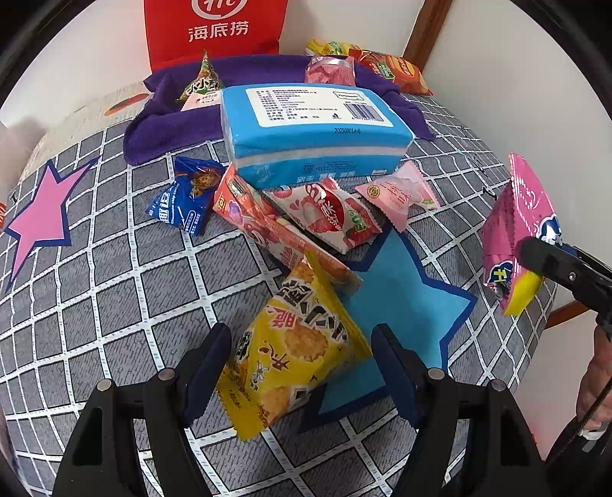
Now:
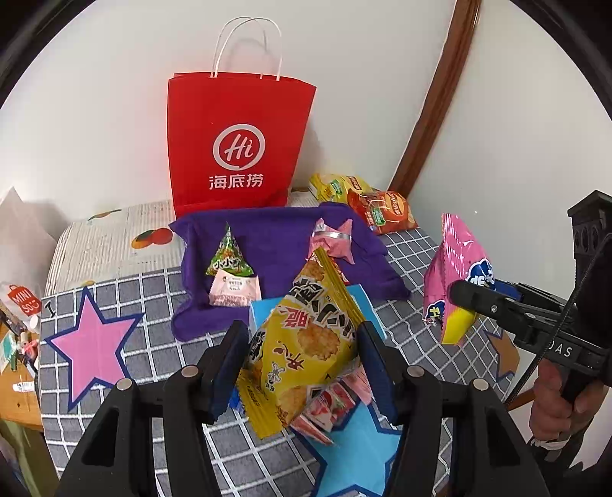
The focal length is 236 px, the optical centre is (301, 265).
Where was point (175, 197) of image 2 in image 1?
[152, 55]
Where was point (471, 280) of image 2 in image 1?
moved
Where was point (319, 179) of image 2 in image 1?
[316, 43]
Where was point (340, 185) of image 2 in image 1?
[339, 46]
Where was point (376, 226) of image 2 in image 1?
[384, 77]
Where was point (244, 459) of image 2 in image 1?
[187, 319]
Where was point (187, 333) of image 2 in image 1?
[141, 151]
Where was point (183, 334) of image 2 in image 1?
[136, 154]
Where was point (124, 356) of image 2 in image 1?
[69, 204]
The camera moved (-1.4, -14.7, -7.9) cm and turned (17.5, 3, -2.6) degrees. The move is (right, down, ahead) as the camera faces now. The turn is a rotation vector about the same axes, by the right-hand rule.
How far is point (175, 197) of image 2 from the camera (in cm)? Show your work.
Match in image 1: (152, 55)
Lens distortion: too large to triangulate
Depth ≈ 34.7 cm
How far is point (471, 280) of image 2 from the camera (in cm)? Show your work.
Match in image 1: it moved, so can't triangulate
Depth ≈ 14.1 cm
